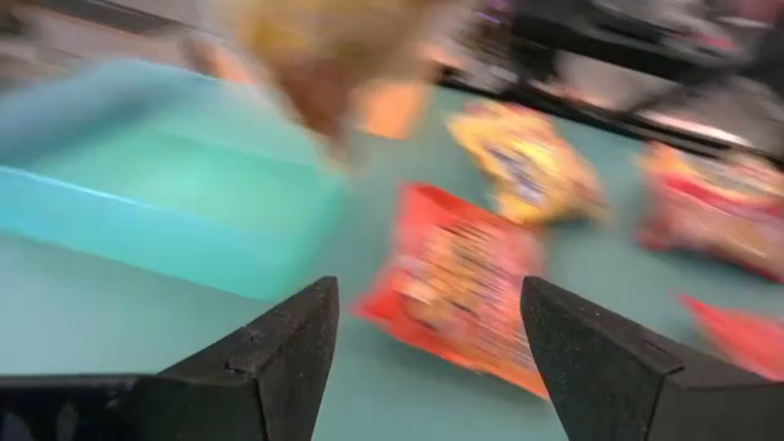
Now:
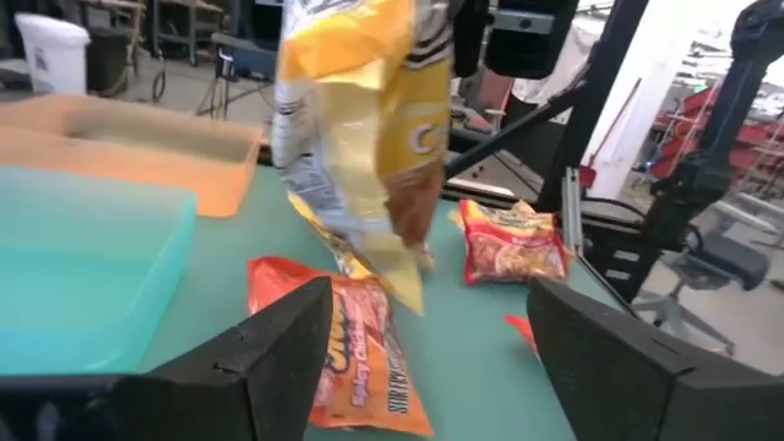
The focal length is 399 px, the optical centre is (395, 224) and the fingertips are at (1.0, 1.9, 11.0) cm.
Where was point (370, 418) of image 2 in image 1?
[491, 363]
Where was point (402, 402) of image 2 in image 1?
[525, 356]
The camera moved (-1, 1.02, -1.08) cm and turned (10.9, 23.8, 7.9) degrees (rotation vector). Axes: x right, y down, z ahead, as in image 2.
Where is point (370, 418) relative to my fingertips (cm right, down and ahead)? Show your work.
In image 1: (491, 363)
Lens distortion: small
With the camera's turn undone = (491, 363) rotated by (-10.9, -23.8, -7.9) degrees = (349, 447)
Disparity in y = 447 − 418 = 29 px
Pixels from centre = 447 − 224 = 223 px
Depth = (focal length × move down − pixels from centre × move ahead) / disparity = (399 × 1.02 − 223 × (-1.08)) / 29 = (406.98 − (-240.84)) / 29 = 647.82 / 29 = 22.3 cm
Right of the camera = (x − centre x) × depth / focal length = (370 − 395) × 22.3 / 399 = -1.4 cm
Down from the camera = (y − centre y) × depth / focal length = (418 − 224) × 22.3 / 399 = 10.8 cm
From the fingertips = (right, down, depth) − fingertips = (-1.4, 10.8, 22.3) − (1.0, 1.9, 11.0) = (-2.4, 8.9, 11.3) cm
If I closed now, would that point be between the fingertips? no
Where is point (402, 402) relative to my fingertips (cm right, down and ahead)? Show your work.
In image 1: (525, 356)
Lens distortion: small
With the camera's turn undone = (525, 356) rotated by (-10.9, -23.8, -7.9) degrees = (381, 428)
Disparity in y = 428 − 402 = 26 px
Pixels from centre = 428 − 224 = 204 px
Depth = (focal length × move down − pixels from centre × move ahead) / disparity = (399 × 1.02 − 204 × (-1.08)) / 26 = (406.98 − (-220.32)) / 26 = 627.3 / 26 = 24.1 cm
Right of the camera ≈ 0.4 cm
Down from the camera ≈ 10.9 cm
From the fingertips = (right, down, depth) − fingertips = (0.4, 10.9, 24.1) − (1.0, 1.9, 11.0) = (-0.6, 9.0, 13.1) cm
If I closed now, would that point be between the fingertips? no
